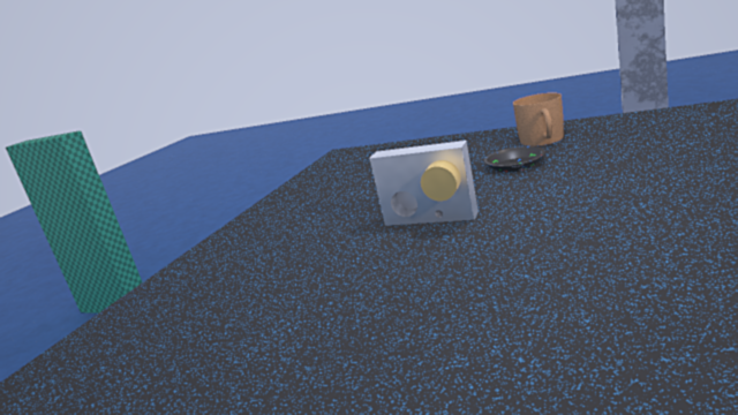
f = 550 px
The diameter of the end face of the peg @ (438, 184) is 49 mm.
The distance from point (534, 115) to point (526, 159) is 101 mm.
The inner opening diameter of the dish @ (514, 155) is 93 mm.
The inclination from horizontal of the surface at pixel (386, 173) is 90 degrees.
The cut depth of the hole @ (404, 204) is 28 mm.
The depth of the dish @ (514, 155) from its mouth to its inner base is 15 mm.
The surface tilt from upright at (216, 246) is 90 degrees.
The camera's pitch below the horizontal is 19 degrees.
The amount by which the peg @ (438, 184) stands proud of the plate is 27 mm.
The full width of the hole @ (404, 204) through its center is 40 mm.
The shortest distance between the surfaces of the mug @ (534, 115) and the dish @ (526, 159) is 39 mm.
